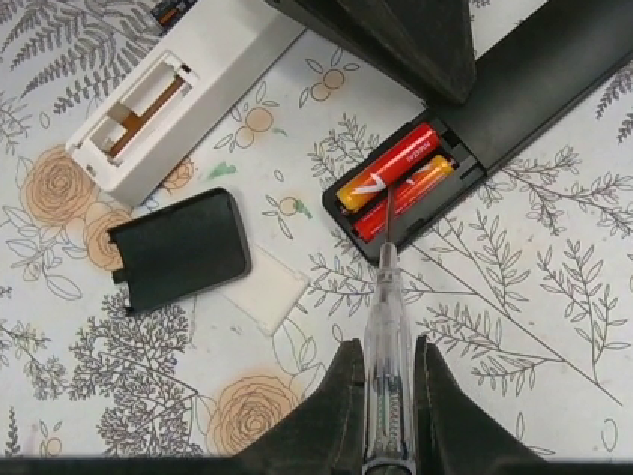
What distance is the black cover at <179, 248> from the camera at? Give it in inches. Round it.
approx. 9 in

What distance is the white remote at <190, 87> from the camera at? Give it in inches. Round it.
approx. 10 in

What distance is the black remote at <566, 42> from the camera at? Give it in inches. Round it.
approx. 9 in

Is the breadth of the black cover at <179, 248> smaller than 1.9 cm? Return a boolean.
false

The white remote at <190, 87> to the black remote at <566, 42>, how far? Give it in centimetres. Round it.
approx. 15 cm

